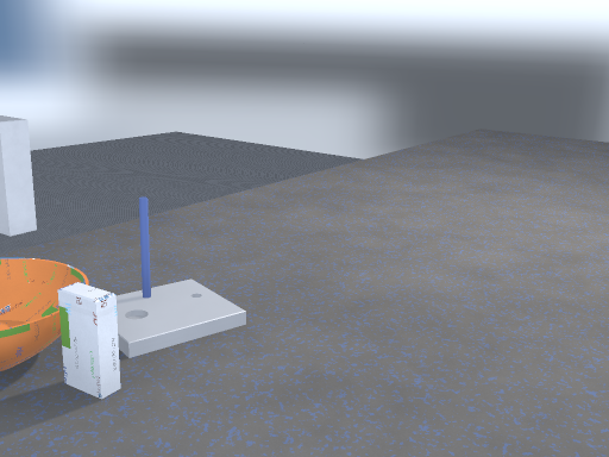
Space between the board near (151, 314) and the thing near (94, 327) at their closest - 1 inch
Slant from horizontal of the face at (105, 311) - 90°
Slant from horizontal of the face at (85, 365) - 90°
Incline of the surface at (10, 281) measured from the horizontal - 57°
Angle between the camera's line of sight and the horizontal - 16°
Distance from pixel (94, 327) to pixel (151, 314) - 3 inches
